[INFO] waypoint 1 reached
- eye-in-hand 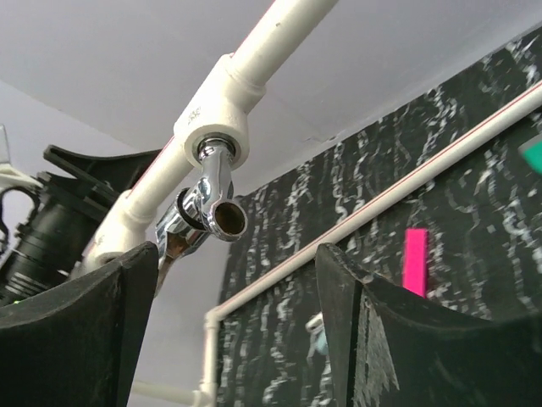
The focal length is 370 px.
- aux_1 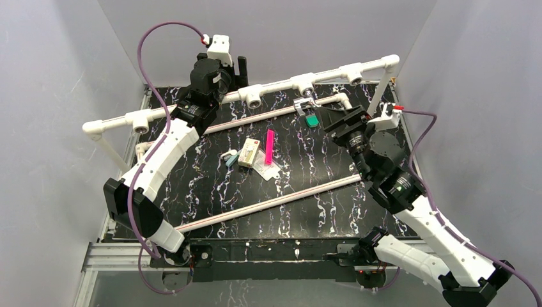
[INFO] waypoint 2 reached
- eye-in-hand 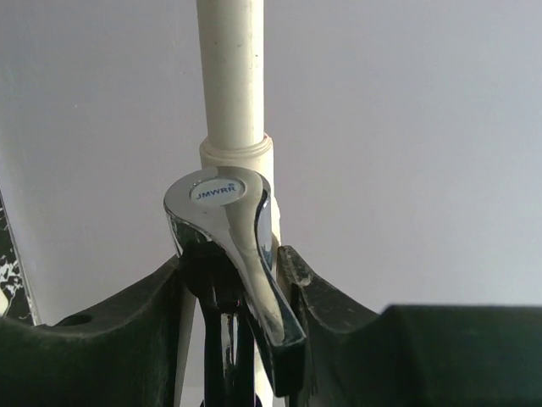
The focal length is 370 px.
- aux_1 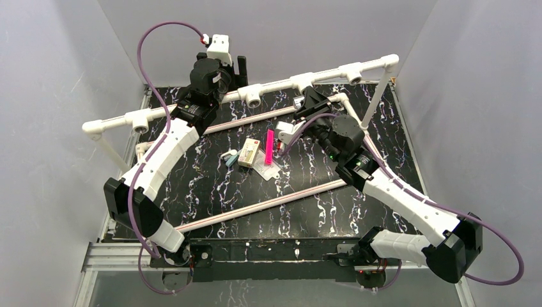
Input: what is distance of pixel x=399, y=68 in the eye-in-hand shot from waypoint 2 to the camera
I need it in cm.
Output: Around 54.7 cm.
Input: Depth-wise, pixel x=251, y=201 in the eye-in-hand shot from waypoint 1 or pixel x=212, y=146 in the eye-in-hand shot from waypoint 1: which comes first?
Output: Closer: pixel x=212, y=146 in the eye-in-hand shot from waypoint 1
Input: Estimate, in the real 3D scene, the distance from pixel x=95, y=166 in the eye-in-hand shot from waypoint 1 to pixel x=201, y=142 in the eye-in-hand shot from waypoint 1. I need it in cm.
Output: It comes to 18.0 cm.
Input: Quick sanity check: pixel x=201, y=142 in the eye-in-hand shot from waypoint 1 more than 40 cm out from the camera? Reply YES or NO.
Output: NO
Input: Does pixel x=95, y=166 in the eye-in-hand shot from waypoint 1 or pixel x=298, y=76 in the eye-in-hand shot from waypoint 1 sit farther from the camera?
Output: Pixel x=298, y=76 in the eye-in-hand shot from waypoint 1, it's more distant.
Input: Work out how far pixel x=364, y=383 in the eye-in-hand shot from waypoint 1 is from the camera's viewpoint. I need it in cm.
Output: I'd say 8.9 cm.
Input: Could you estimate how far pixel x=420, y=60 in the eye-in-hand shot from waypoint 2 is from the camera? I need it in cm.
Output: Pixel x=420, y=60 in the eye-in-hand shot from waypoint 2 sits about 54.4 cm away.
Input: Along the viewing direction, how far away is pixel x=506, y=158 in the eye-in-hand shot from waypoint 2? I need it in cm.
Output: 59.7 cm from the camera.
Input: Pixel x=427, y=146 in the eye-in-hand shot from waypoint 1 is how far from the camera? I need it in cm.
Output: Roughly 58.8 cm from the viewpoint.
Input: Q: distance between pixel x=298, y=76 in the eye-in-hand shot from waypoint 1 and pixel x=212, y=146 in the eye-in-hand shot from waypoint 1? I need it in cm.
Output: 53.8 cm
